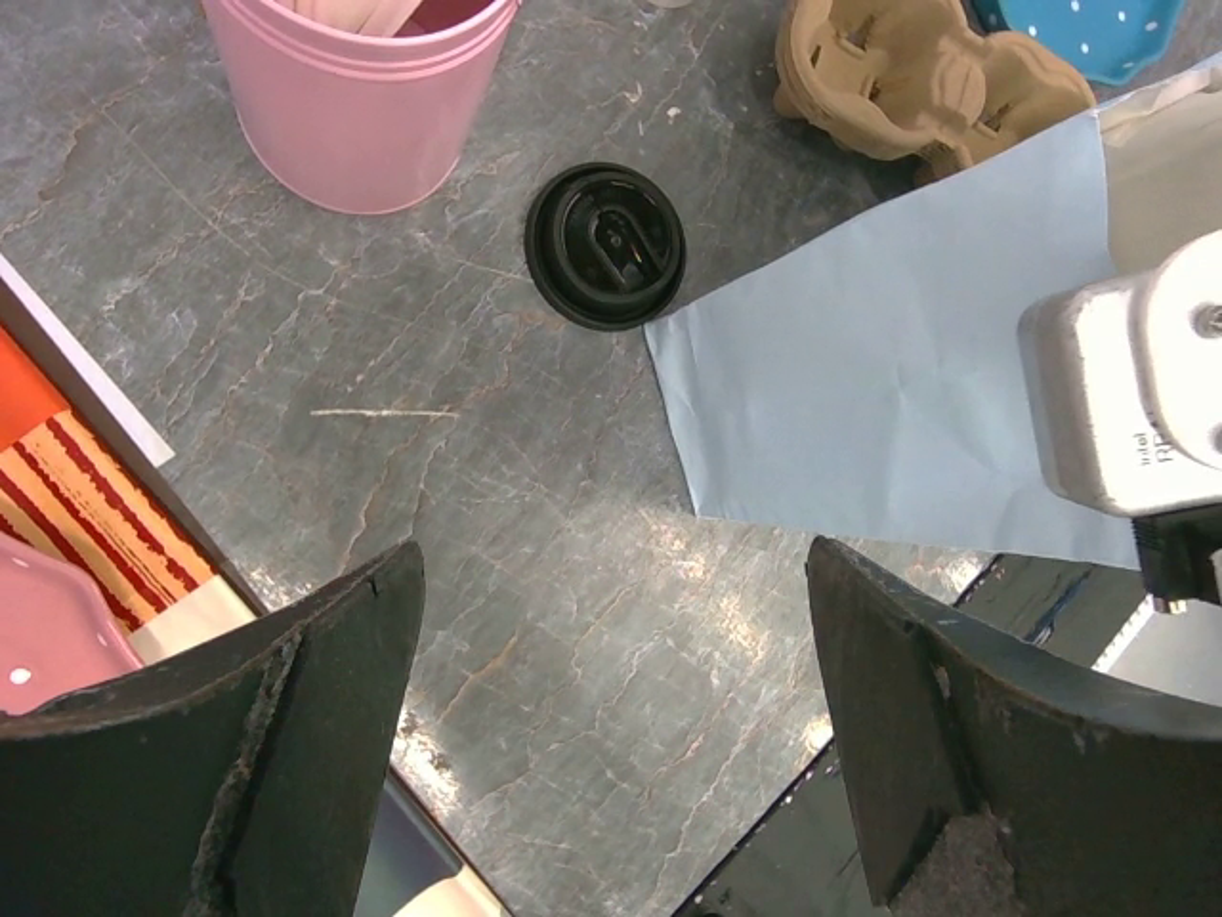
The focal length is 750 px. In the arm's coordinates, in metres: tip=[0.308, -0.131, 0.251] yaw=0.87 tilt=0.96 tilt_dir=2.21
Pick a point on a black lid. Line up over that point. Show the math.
Black lid: at (604, 234)
Going straight down, the gripper lands at: (471, 516)
Offset right in the image ≈ 0.066 m
Offset up in the image ≈ 0.146 m
Image right, in the arm's axes = (cos(yaw), sin(yaw)) = (cos(0.87), sin(0.87)) = (0.645, 0.764)
Image up, in the arm's axes = (-sin(yaw), cos(yaw)) = (-0.764, 0.645)
Move = offset right · image right + offset up · image up = 0.066 · (0.645, 0.764) + 0.146 · (-0.764, 0.645) = (-0.069, 0.145) m
Target = tip + move = (0.308, -0.131) + (-0.069, 0.145) = (0.239, 0.014) m
Distance to move = √((-0.069)² + 0.145²) = 0.161 m
Already lined up (within 0.02 m)? 0.161 ≥ 0.02, so no
